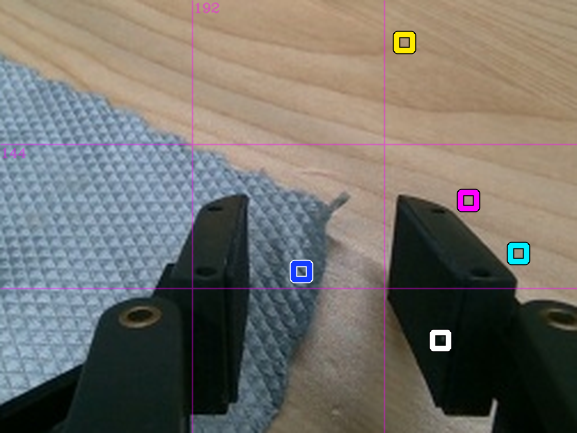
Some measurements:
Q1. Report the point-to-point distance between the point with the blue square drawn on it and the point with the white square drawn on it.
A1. 4.2 cm

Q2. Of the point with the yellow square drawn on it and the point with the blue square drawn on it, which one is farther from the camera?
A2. the point with the yellow square drawn on it

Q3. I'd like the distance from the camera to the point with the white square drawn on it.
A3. 7.5 cm

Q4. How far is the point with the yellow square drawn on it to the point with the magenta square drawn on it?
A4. 5.7 cm

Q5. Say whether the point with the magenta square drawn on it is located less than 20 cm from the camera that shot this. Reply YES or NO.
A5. YES

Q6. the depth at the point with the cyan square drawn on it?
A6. 11.6 cm

